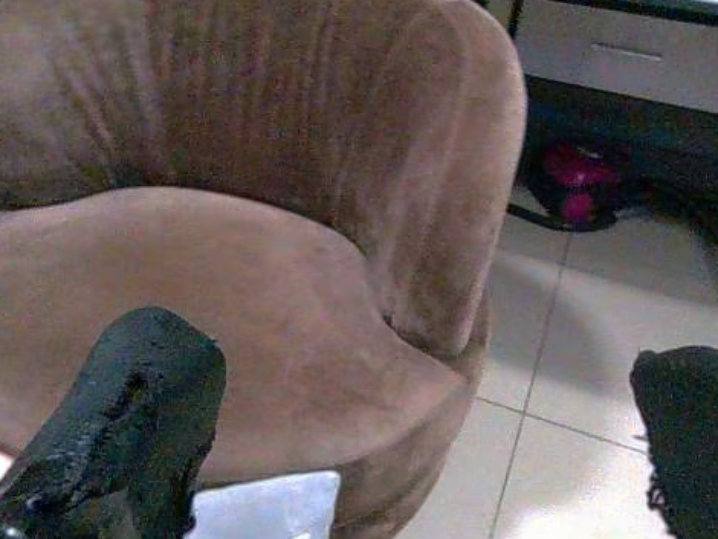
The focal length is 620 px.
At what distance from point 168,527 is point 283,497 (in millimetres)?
515

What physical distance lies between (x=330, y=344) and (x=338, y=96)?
365 mm

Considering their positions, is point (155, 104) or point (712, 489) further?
point (155, 104)

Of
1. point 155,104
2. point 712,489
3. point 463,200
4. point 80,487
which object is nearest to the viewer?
point 80,487

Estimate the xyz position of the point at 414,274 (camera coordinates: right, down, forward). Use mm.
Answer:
(62, 6, 697)

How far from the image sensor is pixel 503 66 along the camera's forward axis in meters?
0.74

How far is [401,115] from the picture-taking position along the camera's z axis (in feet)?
2.56

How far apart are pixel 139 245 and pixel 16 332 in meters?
0.19

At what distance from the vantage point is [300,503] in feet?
1.82

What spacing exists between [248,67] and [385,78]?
227 millimetres

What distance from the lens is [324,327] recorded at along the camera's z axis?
0.74m

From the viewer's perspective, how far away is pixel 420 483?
807 millimetres

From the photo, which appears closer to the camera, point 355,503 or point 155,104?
point 355,503

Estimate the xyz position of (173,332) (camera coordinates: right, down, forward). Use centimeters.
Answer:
(-2.7, 0.9, 9.1)

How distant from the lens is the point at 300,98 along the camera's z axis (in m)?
0.91

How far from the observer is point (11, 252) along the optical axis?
0.81m

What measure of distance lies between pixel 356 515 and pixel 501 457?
440 millimetres

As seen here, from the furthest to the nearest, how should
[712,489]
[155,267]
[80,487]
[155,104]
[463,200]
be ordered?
[155,104] > [155,267] > [463,200] > [712,489] > [80,487]

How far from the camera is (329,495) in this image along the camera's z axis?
56.6 cm

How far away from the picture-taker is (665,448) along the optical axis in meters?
0.09

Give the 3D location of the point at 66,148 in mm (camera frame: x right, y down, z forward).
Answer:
(-437, -179, 956)

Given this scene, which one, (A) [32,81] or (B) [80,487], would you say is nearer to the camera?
(B) [80,487]

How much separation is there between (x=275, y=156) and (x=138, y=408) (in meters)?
0.91
